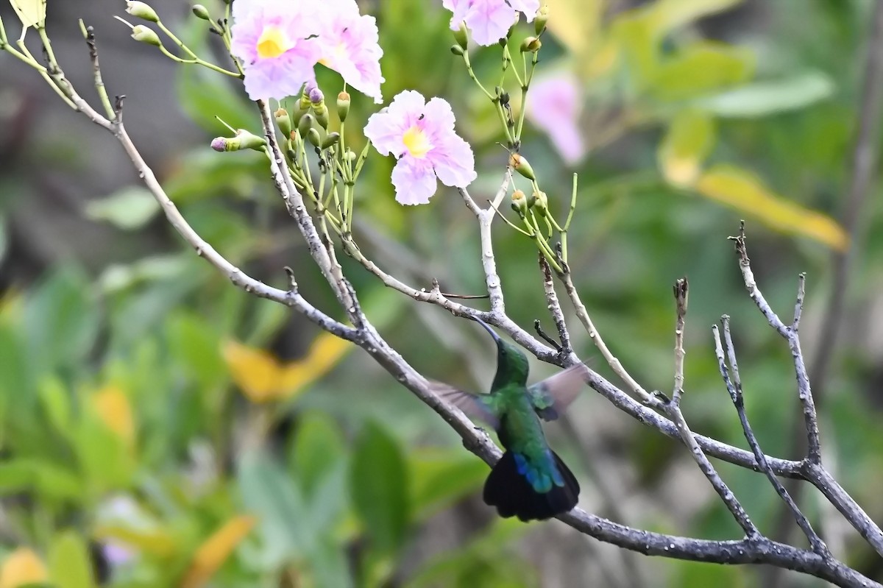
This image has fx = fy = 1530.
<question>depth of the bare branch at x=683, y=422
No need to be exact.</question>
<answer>30 in</answer>
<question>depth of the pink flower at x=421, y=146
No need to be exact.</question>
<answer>32 in</answer>
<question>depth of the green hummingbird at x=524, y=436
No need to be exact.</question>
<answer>33 in</answer>
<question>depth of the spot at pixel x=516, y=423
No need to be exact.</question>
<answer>33 in</answer>
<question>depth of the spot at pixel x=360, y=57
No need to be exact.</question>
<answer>31 in</answer>
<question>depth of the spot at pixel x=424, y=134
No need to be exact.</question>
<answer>32 in</answer>
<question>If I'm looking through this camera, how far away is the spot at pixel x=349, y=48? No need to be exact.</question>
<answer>31 in</answer>
